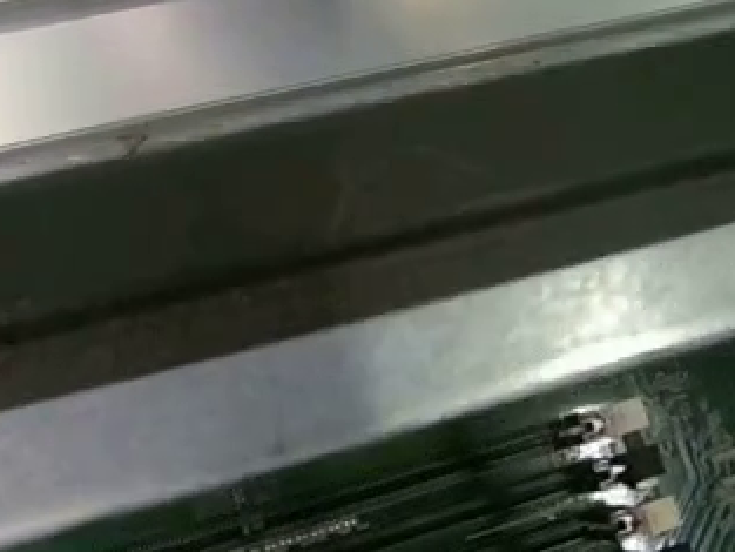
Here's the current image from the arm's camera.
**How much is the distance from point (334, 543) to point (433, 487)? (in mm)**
24 mm.

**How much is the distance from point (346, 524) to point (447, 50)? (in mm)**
130 mm.

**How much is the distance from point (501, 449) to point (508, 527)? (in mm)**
16 mm.

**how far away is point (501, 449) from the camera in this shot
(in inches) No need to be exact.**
8 in.

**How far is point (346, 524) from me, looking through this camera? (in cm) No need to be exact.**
19 cm.

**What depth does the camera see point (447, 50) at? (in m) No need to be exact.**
0.25 m.

